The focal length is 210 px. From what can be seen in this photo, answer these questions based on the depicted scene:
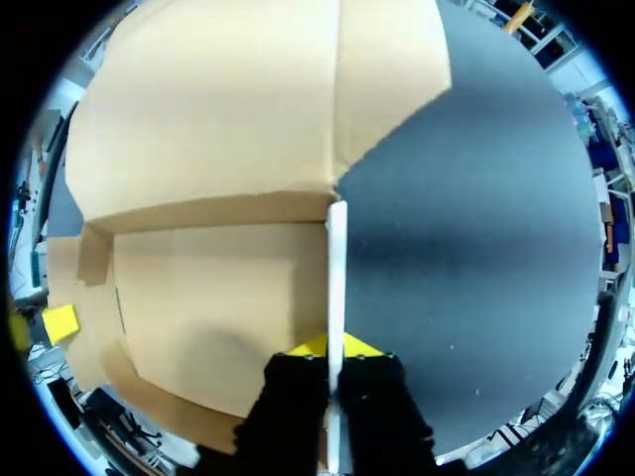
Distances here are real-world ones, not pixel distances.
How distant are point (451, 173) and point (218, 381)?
20.4cm

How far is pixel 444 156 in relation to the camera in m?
0.105

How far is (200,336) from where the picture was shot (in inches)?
4.19

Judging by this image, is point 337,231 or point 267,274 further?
point 267,274

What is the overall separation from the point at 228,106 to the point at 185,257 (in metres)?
0.101

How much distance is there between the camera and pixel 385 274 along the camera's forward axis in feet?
0.350

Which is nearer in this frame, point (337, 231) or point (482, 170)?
point (337, 231)

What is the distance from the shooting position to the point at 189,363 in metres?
0.107

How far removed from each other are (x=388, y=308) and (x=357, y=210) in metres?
0.055

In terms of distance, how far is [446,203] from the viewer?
106 mm

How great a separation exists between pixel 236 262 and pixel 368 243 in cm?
7.2

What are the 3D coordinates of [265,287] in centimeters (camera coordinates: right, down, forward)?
(-3.5, 1.7, 10.5)

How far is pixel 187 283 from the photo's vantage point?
4.17 inches

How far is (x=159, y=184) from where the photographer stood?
3.72 inches

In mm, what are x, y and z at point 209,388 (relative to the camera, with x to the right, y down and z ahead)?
(-88, 96, 107)

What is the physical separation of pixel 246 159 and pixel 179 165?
51mm

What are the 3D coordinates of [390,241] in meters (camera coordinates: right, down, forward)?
(0.031, -0.007, 0.106)

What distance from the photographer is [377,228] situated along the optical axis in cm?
10.6

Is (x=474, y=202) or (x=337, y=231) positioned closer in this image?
(x=337, y=231)

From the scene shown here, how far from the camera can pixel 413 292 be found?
0.351ft

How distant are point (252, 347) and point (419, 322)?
97 mm
